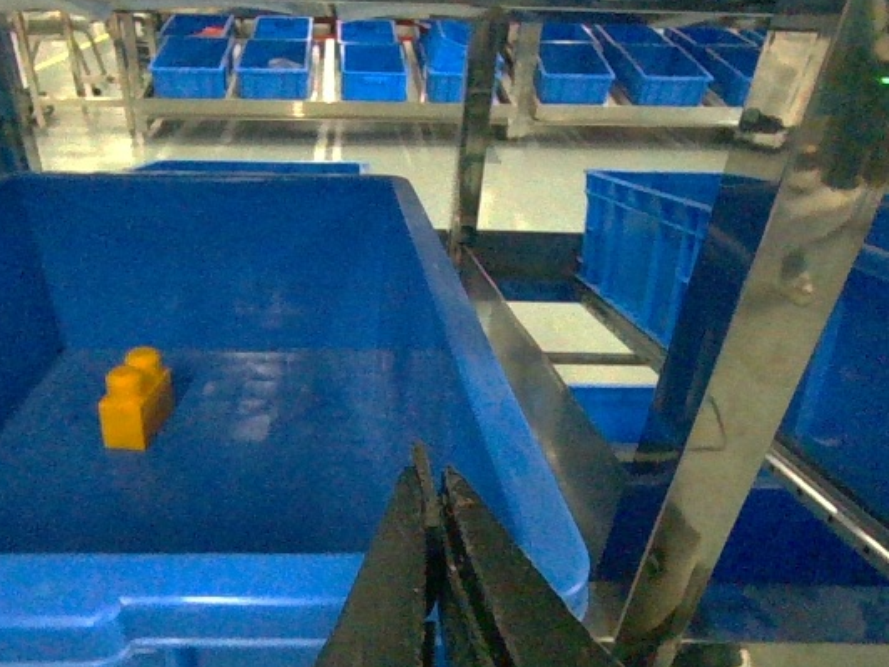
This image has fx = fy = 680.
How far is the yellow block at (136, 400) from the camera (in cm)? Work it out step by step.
Actual size: about 7.8 cm
Edge pixels: (136, 348), (136, 450)
Size in pixels = 450 - 348 = 102 px
Depth = focal length * actual size / size in pixels = 680 * 7.8 / 102 = 52.0 cm
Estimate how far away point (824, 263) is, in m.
0.248
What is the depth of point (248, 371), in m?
0.618
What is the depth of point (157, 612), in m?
0.156
